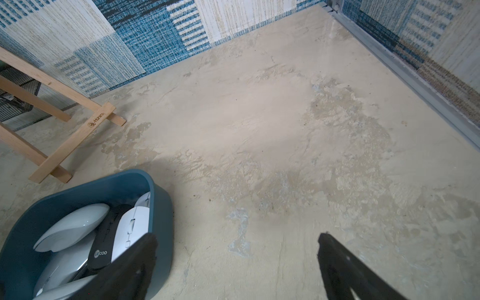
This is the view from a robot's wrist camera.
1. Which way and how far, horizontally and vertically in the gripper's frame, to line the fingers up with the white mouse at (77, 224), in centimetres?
Shift 24.6 cm left and 12.4 cm down.
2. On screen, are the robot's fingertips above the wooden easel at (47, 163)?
No.
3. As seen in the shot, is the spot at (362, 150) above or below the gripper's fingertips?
In the shot, the spot at (362, 150) is above the gripper's fingertips.
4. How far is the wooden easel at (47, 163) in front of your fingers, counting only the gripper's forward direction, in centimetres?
Around 21.6 cm to go.
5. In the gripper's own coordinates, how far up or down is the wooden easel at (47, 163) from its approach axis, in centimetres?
Shift 8.2 cm down.
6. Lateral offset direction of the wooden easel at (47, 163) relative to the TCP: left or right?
It's left for the wooden easel at (47, 163).
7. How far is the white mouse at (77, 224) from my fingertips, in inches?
Distance is 11.8 in.
